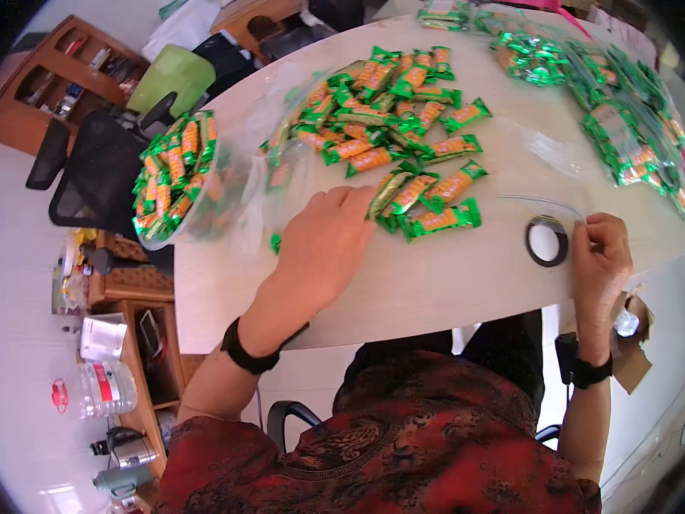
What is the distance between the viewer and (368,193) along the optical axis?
0.821 feet

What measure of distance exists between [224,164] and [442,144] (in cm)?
28.8

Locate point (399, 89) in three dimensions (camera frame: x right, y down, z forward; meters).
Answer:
(0.076, -0.225, 0.295)

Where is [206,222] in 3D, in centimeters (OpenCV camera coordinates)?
(-20.7, -5.5, 36.3)

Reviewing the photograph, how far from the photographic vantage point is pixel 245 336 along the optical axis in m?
0.222

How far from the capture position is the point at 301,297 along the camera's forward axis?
22.2cm

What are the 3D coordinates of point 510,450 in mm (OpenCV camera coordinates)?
(181, 203, 178)

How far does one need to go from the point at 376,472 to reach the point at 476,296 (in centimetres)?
21.1

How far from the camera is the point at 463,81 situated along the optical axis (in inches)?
11.61

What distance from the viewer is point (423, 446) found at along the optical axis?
0.681 ft

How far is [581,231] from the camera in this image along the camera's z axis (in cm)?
19.1

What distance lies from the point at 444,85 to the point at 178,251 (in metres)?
0.543

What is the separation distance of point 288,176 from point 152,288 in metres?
1.001

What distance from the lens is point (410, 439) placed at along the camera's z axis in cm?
21.1

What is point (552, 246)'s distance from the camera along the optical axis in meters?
0.234

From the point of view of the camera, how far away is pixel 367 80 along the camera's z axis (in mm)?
325
